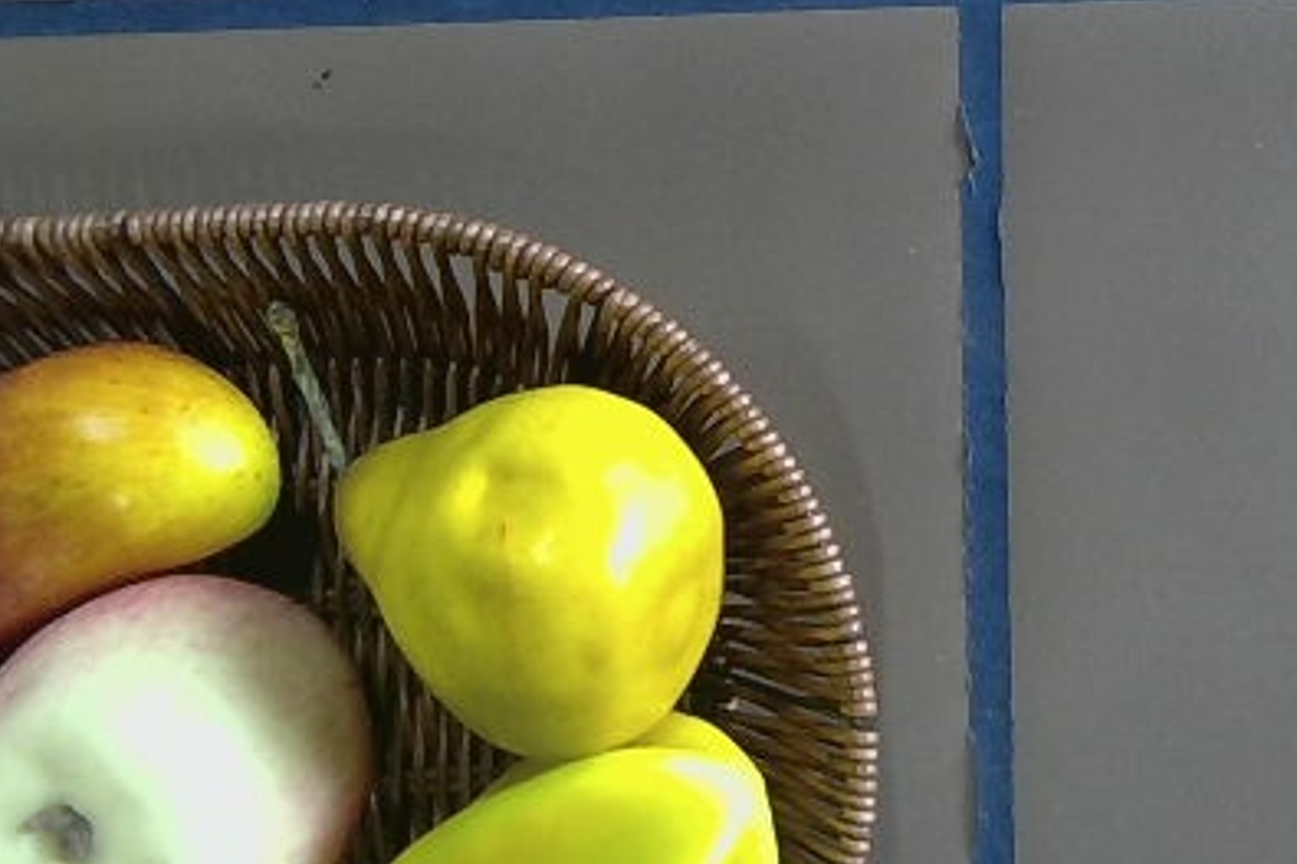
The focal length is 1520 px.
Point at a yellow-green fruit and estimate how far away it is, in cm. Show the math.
Pixel: (533, 537)
Edge pixels: (483, 406), (619, 741)
Size in pixels = √((619 - 483)² + (741 - 406)²) = 362 px
True size ≈ 7.2 cm
Depth = focal length · true size / size in pixels = 1520 · 7.2 / 362 = 30.2 cm
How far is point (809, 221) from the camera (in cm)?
36.1
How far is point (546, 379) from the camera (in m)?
0.35
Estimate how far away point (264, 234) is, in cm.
32.3
